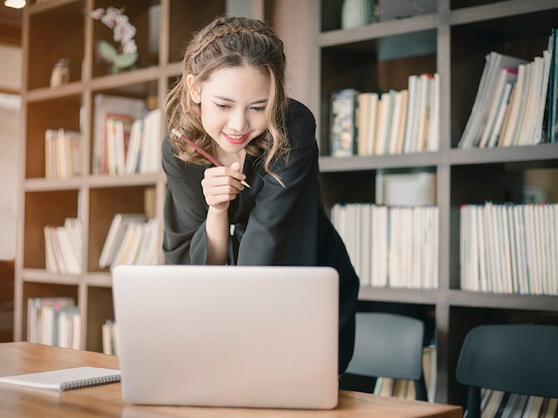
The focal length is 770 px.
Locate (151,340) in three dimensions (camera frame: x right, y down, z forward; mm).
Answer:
(-191, 197, 1153)

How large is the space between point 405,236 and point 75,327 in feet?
6.02

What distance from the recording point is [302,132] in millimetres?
1641

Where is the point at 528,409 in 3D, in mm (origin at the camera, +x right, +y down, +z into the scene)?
(787, 634, 2444)

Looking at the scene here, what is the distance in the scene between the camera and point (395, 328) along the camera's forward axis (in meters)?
2.46

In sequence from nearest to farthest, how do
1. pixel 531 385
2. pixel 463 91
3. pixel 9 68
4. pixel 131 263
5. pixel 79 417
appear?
pixel 79 417 < pixel 531 385 < pixel 463 91 < pixel 131 263 < pixel 9 68

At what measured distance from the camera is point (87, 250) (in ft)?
11.9

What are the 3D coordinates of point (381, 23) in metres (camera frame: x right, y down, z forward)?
(0.36, -0.65, 2.71)

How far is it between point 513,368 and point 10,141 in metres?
4.09

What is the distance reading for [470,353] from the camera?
7.47 ft

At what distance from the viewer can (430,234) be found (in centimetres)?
260

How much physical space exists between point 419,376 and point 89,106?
6.92ft

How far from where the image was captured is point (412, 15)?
277 centimetres

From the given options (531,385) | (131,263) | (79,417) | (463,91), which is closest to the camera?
(79,417)

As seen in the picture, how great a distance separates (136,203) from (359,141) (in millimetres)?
1427

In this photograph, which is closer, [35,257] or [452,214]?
[452,214]

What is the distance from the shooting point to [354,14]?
2846 millimetres

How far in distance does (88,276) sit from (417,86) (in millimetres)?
1779

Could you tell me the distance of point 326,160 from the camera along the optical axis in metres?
2.81

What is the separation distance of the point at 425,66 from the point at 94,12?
164 centimetres

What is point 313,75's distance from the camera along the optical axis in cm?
286

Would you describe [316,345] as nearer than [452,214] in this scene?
Yes
